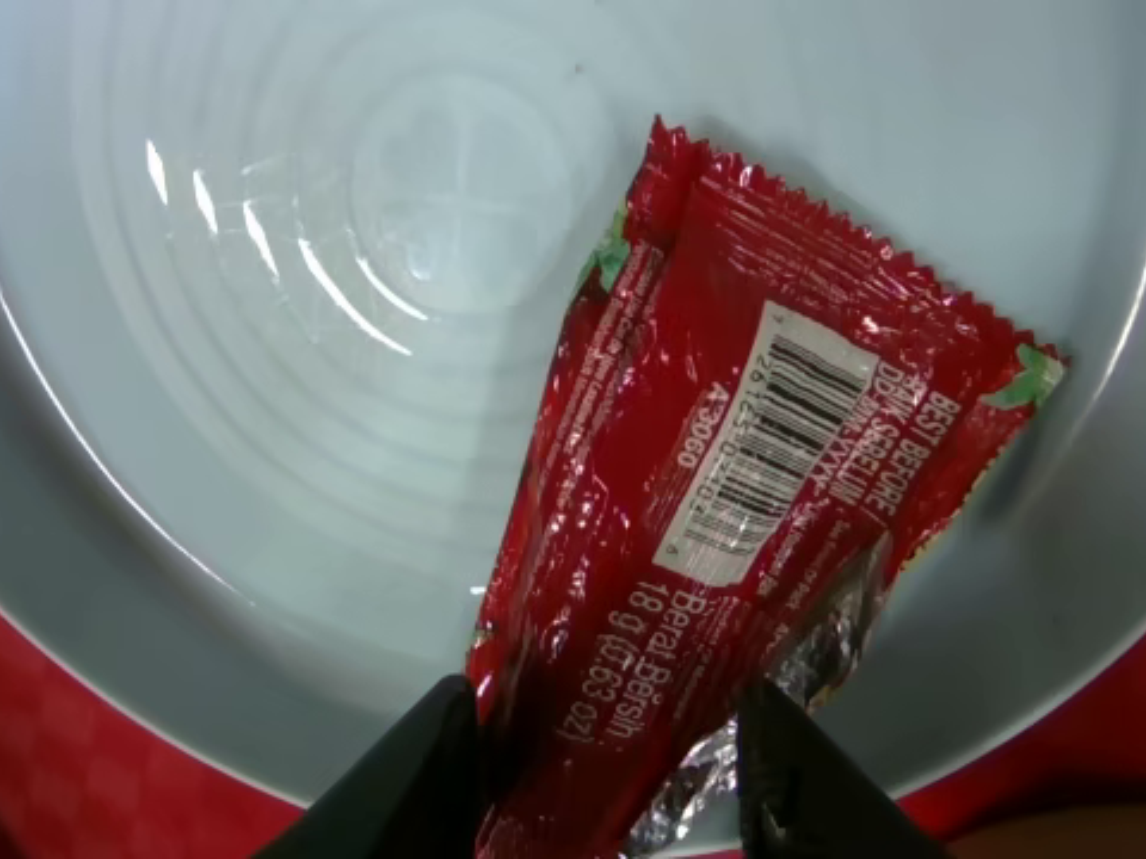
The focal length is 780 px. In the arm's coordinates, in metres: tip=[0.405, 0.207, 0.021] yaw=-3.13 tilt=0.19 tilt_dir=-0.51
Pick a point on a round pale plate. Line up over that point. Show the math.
Round pale plate: at (228, 215)
Spot straight below the gripper: (604, 712)
Error right in the image ≈ -0.057 m
Error up in the image ≈ 0.057 m
Image right, in the arm's axes = (cos(yaw), sin(yaw)) = (cos(-3.13), sin(-3.13)) = (-1.000, -0.012)
Image up, in the arm's axes = (-sin(yaw), cos(yaw)) = (0.012, -1.000)
Move = error right × image right + error up × image up = -0.057 × (-1.000, -0.012) + 0.057 × (0.012, -1.000) = (0.058, -0.056) m
Goal = tip + move = (0.405, 0.207) + (0.058, -0.056) = (0.463, 0.151) m
Distance to move = √(0.058² + (-0.056)²) = 0.081 m
Lined up before moving (within 0.02 m)? 0.081 ≥ 0.02, so no
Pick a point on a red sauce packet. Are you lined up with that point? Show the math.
Red sauce packet: at (791, 392)
Spot straight below the gripper: (604, 712)
Error right in the image ≈ 0.019 m
Error up in the image ≈ 0.041 m
Image right, in the arm's axes = (cos(yaw), sin(yaw)) = (cos(-3.13), sin(-3.13)) = (-1.000, -0.012)
Image up, in the arm's axes = (-sin(yaw), cos(yaw)) = (0.012, -1.000)
Move = error right × image right + error up × image up = 0.019 × (-1.000, -0.012) + 0.041 × (0.012, -1.000) = (-0.019, -0.041) m
Goal = tip + move = (0.405, 0.207) + (-0.019, -0.041) = (0.386, 0.166) m
Distance to move = √((-0.019)² + (-0.041)²) = 0.045 m
Lined up (within 0.02 m)? 0.045 ≥ 0.02, so no
